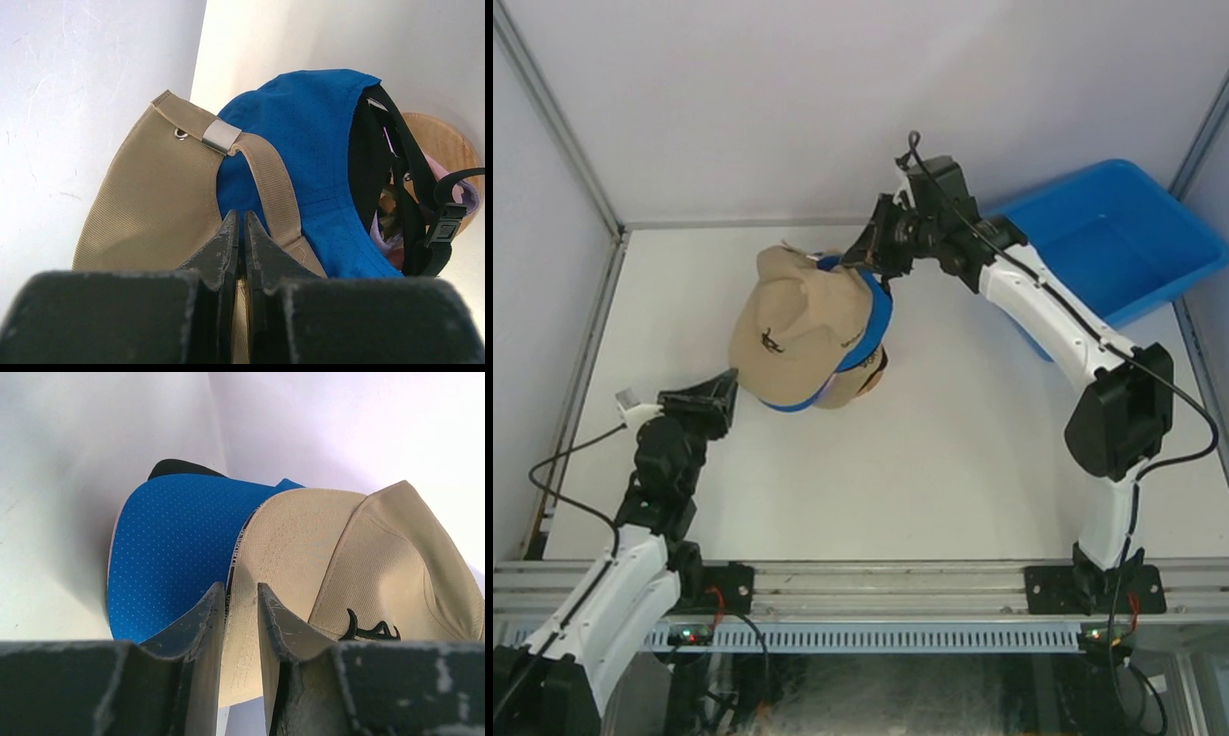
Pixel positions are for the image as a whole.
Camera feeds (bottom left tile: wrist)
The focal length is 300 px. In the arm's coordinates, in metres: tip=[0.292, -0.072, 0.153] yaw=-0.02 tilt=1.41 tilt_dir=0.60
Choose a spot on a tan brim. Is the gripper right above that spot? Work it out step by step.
Tan brim: pixel (364, 569)
Going straight down, the gripper lands at: (5, 574)
Offset right in the image ≈ 0.067 m
Offset up in the image ≈ -0.007 m
Image right, in the arm's axes = (cos(yaw), sin(yaw)) = (cos(-0.02), sin(-0.02)) = (1.000, -0.020)
Image up, in the arm's axes = (-sin(yaw), cos(yaw)) = (0.020, 1.000)
Move = offset right * image right + offset up * image up = 0.067 * (1.000, -0.020) + (-0.007) * (0.020, 1.000) = (0.067, -0.008) m
Goal = tip + move = (0.292, -0.072) + (0.067, -0.008) = (0.359, -0.080) m
Length of the move = sqrt(0.067^2 + (-0.008)^2) = 0.067 m
Lined up (within 0.02 m)? 0.067 >= 0.02, so no
